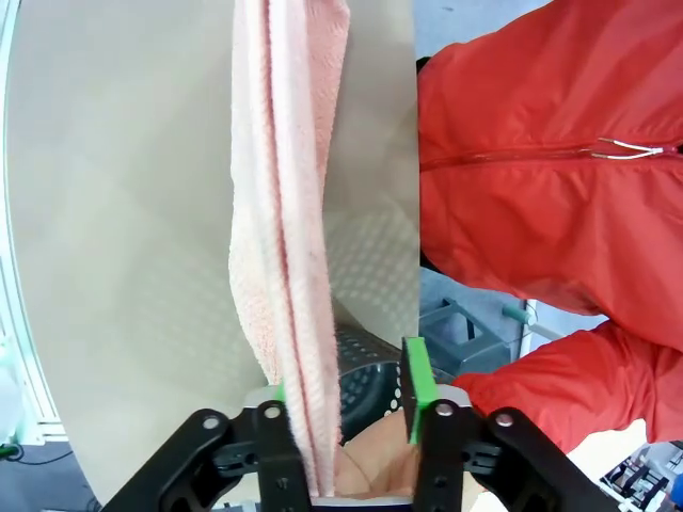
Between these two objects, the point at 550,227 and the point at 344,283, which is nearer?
the point at 550,227

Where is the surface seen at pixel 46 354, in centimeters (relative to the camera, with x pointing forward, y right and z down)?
(43.3, -43.0, 13.3)

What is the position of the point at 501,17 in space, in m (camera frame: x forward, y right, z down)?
(1.526, 0.782, -1.212)

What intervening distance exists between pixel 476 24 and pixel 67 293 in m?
1.861

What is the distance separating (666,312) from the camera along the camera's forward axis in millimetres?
270

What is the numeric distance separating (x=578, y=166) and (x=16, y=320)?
0.883m

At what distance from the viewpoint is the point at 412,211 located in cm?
57.5

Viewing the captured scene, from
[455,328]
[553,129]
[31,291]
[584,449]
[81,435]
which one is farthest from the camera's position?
[455,328]

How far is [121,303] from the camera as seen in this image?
46.2cm

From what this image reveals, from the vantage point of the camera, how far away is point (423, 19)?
55.49 inches

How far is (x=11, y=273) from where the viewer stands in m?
0.508

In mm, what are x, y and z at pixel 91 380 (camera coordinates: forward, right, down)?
(463, -367, 172)

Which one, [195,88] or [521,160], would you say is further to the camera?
[195,88]

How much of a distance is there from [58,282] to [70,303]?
3.5 centimetres

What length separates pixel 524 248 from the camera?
0.427 metres

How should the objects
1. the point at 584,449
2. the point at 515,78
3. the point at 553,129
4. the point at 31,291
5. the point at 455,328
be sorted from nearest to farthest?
1. the point at 553,129
2. the point at 515,78
3. the point at 31,291
4. the point at 584,449
5. the point at 455,328

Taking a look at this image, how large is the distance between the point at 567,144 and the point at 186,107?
451 mm

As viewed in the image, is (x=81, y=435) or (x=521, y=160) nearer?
(x=521, y=160)

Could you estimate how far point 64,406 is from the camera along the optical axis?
453 millimetres

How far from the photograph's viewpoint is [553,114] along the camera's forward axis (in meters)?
0.344

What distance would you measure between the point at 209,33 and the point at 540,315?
81.21 inches

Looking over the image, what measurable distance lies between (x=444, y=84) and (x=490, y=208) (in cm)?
18.8

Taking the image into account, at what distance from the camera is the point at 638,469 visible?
7.095ft
